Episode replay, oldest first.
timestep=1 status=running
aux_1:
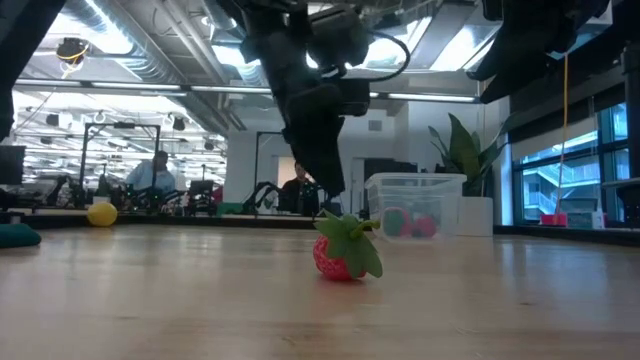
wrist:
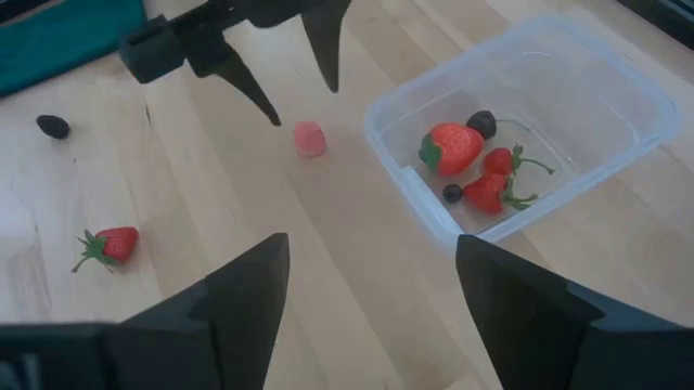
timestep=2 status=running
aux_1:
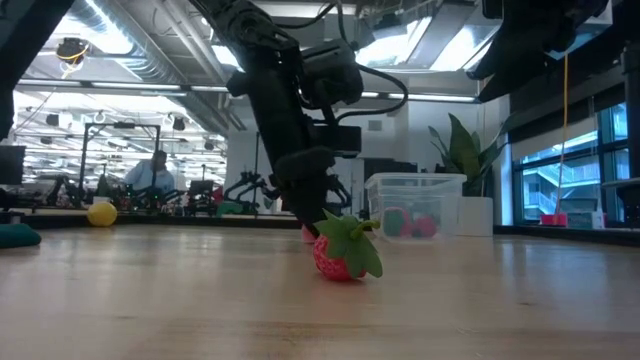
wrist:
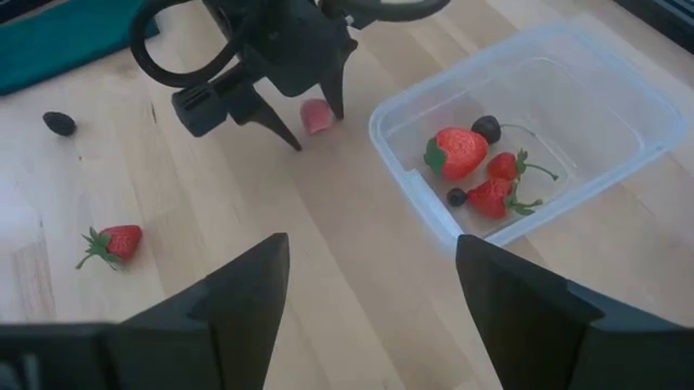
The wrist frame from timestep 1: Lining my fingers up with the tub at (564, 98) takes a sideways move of 16.8 cm to the right.
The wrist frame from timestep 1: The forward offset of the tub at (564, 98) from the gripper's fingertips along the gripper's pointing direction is 19.9 cm.
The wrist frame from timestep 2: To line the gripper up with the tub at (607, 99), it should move 17.9 cm to the right and 3.2 cm up.
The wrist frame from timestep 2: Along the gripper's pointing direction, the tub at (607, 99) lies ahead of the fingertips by 16.5 cm.
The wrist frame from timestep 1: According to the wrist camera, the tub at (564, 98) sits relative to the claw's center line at 3.0 cm up.
